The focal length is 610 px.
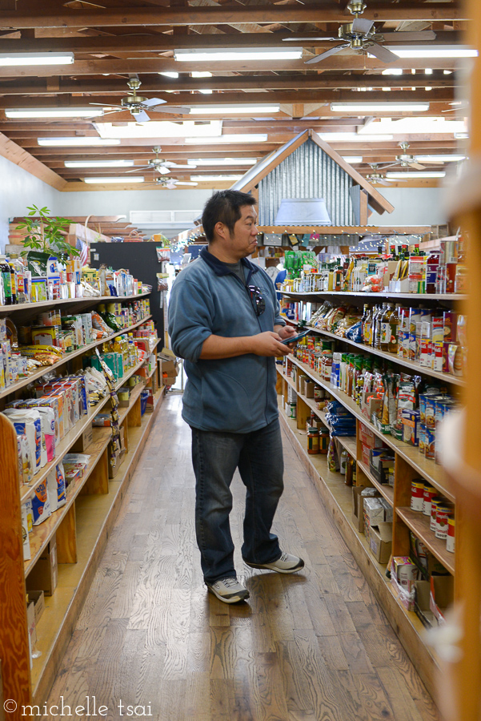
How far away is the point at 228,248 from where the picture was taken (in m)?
3.13

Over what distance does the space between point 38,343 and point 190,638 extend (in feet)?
6.04

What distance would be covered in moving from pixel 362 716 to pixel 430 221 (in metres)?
15.8

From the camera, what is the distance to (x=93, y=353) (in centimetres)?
522

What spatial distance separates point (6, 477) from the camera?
2.06 m

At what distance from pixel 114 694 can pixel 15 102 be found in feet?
26.5

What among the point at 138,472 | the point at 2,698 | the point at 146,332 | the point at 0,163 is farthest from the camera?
the point at 0,163

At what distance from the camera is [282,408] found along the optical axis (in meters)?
8.52

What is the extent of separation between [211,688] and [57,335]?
7.08 feet

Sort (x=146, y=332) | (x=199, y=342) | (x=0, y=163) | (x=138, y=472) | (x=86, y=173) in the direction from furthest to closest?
(x=86, y=173) > (x=0, y=163) > (x=146, y=332) > (x=138, y=472) > (x=199, y=342)

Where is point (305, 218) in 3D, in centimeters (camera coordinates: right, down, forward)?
(112, -246, 1051)

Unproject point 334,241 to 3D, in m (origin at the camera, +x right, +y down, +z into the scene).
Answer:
(1.69, -2.14, 10.92)

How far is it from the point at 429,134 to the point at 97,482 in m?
9.58

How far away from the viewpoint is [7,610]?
210 cm

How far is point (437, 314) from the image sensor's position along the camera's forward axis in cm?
283

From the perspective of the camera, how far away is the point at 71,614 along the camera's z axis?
9.63 ft

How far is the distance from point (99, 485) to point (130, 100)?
4344mm

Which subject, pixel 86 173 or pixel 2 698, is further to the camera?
pixel 86 173

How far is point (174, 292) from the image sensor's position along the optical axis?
3045 mm

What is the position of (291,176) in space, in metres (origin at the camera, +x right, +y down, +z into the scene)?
(0.96, -3.46, 11.41)

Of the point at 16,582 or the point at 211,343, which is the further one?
the point at 211,343

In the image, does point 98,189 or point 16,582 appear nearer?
point 16,582

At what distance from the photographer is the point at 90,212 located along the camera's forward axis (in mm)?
16062
